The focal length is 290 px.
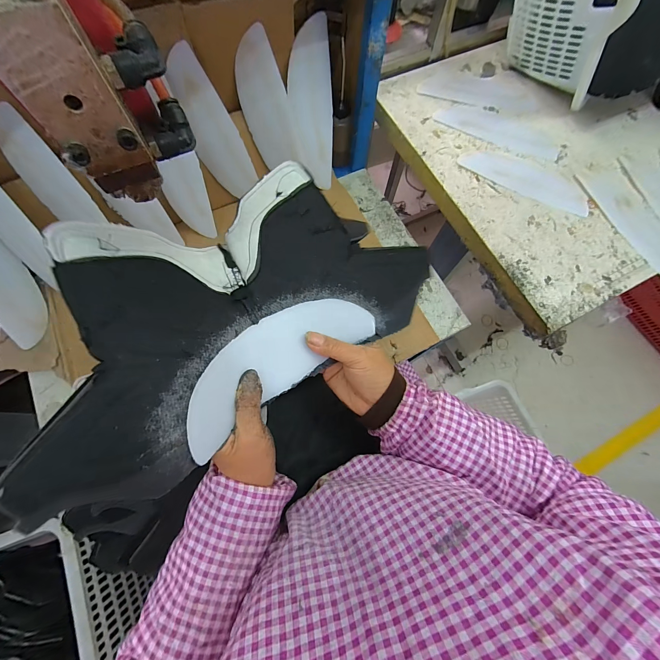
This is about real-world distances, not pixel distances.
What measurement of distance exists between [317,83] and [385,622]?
61.0 centimetres

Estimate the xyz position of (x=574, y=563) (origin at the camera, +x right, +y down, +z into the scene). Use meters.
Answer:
(0.140, 0.134, 0.166)

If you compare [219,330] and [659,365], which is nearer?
[219,330]

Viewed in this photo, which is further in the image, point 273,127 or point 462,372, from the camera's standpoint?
point 462,372

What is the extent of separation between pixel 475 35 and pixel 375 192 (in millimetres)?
380

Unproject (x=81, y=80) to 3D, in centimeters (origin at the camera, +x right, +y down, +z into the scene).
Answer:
(-10.3, -10.4, 12.1)

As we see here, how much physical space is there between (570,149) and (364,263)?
1.700ft

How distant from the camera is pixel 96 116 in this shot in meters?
0.13

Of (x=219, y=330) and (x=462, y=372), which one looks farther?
(x=462, y=372)

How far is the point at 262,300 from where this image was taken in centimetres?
29.0

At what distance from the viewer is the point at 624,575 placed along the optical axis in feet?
0.49

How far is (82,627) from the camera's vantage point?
41.9 cm

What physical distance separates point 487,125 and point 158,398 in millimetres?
671

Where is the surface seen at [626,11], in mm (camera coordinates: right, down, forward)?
(400, -430, 391)

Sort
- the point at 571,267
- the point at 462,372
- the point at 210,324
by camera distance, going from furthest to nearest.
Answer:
the point at 462,372
the point at 571,267
the point at 210,324

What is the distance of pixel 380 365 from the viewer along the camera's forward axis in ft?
0.96

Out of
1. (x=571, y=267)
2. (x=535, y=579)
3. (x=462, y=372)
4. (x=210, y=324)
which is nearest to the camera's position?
(x=535, y=579)

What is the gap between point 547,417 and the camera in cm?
117.1

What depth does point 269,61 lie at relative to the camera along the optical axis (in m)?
0.39

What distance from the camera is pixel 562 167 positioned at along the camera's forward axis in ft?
1.67

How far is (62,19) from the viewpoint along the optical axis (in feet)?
0.35

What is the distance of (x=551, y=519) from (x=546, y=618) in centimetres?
12.6

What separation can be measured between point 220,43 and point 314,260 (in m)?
0.32
